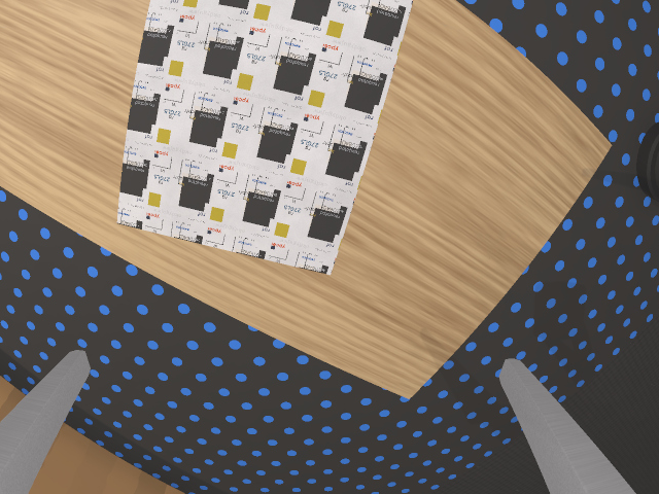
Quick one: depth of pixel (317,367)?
44.0 centimetres
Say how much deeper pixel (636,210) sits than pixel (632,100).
5.0 centimetres
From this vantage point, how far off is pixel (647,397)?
143.3 centimetres
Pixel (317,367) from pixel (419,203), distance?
20.7 centimetres
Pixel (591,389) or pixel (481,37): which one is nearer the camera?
pixel (481,37)
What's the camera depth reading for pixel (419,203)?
36.8 centimetres
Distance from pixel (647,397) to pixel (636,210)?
168.3 centimetres
